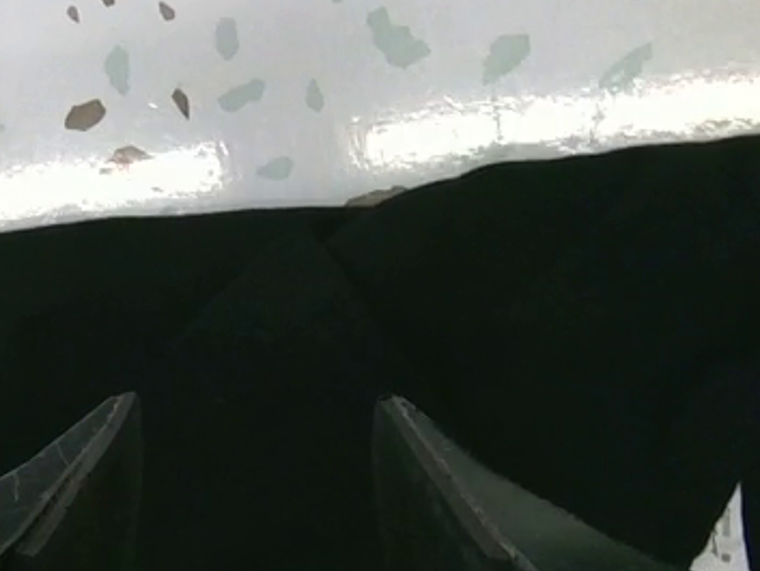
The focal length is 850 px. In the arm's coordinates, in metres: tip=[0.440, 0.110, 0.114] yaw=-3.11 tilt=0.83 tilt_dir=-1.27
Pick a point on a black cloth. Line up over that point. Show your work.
Black cloth: at (644, 328)
Spot straight below the gripper: (340, 358)
Offset right in the picture ≈ 0.074 m
Offset up in the picture ≈ 0.010 m
Picture right, in the arm's axes = (cos(yaw), sin(yaw)) = (cos(-3.11), sin(-3.11)) = (-1.000, -0.032)
Picture up, in the arm's axes = (-sin(yaw), cos(yaw)) = (0.032, -1.000)
Move = offset right * picture right + offset up * picture up = 0.074 * (-1.000, -0.032) + 0.010 * (0.032, -1.000) = (-0.074, -0.012) m
Target = tip + move = (0.440, 0.110) + (-0.074, -0.012) = (0.366, 0.098) m
Length of the move = sqrt((-0.074)^2 + (-0.012)^2) = 0.075 m
Lined up before moving (within 0.02 m)? 0.075 >= 0.02, so no
